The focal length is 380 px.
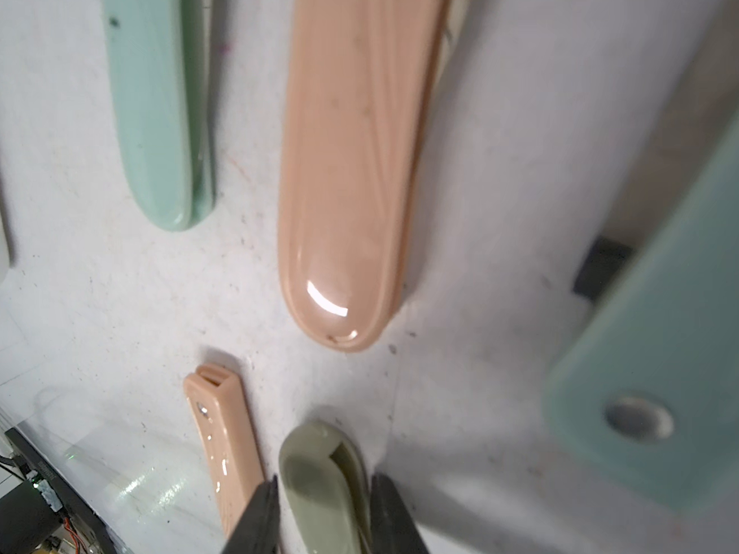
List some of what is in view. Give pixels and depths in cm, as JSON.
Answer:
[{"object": "olive knife", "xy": [311, 462], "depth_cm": 8.9}]

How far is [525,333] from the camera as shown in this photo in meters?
0.06

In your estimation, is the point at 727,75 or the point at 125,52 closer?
the point at 727,75

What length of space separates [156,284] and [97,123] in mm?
43

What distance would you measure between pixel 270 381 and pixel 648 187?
0.279 ft

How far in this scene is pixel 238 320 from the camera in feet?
0.31

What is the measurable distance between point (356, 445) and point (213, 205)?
0.207ft

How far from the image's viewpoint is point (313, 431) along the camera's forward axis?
92mm

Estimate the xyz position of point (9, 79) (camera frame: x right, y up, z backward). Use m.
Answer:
(-0.107, 0.055, -0.101)

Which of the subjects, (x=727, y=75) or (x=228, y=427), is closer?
(x=727, y=75)

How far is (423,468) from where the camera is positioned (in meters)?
0.08

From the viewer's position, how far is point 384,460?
0.293ft

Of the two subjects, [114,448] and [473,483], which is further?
[114,448]

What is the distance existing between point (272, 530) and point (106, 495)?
0.28 m

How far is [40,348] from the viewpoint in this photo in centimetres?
19.8

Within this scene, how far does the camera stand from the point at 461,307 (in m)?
0.07

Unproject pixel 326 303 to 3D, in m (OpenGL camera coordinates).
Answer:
(-0.008, -0.004, -0.065)

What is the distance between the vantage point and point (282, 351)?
9.2cm
